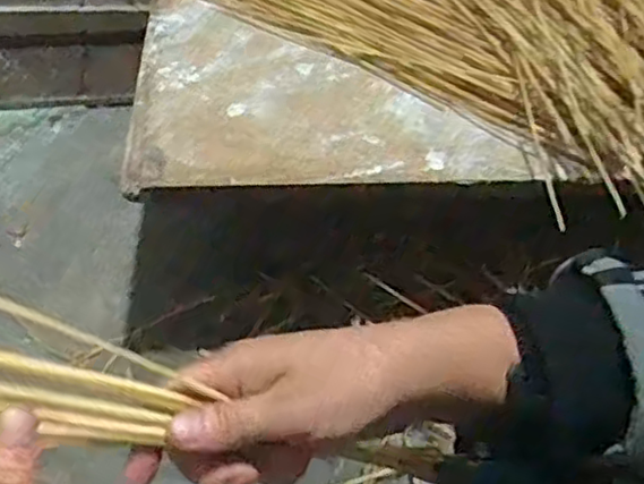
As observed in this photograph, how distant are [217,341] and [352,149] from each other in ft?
1.187

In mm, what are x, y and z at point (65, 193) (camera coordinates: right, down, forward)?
(-405, -77, 1208)

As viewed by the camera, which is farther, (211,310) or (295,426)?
(211,310)

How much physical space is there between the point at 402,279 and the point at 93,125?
0.661 metres

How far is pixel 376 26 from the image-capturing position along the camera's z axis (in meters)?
0.946

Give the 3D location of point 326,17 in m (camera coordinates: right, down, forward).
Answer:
(0.006, -0.282, 0.961)

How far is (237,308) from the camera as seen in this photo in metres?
1.006

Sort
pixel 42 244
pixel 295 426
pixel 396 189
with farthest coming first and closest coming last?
pixel 42 244 → pixel 396 189 → pixel 295 426

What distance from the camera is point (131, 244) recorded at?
119.1cm

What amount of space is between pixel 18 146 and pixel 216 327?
525 mm

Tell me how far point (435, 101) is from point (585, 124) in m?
0.177

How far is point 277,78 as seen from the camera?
3.013 feet

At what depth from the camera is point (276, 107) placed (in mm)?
884

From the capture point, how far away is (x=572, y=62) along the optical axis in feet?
2.664

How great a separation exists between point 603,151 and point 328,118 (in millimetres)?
292

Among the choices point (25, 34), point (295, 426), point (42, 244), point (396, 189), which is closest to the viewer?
point (295, 426)

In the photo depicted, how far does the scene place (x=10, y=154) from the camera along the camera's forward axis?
1.260 meters

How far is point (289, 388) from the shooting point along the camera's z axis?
0.348m

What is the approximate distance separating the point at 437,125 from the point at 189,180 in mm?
287

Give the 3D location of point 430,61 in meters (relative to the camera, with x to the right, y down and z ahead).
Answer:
(0.127, -0.211, 0.901)

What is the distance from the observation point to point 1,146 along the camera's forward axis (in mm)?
1275

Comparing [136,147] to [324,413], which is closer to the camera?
[324,413]

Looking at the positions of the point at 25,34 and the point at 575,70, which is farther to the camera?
the point at 25,34
